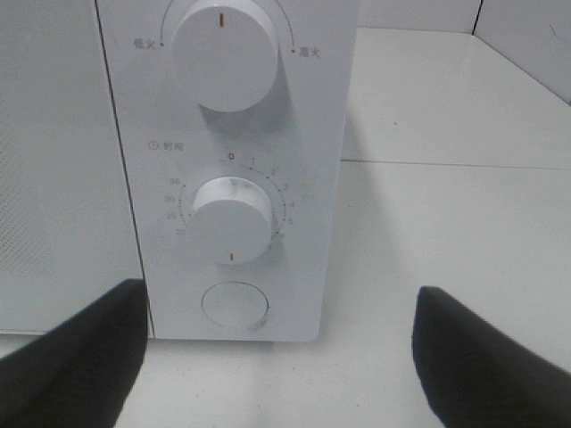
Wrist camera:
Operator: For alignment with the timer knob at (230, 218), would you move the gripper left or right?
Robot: Pretty sure it's left.
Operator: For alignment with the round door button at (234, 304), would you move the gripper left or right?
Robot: Pretty sure it's left.
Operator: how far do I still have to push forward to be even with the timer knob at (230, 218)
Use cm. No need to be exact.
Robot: Still 7 cm.
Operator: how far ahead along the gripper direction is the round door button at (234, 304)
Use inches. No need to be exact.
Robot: It's 4 in.
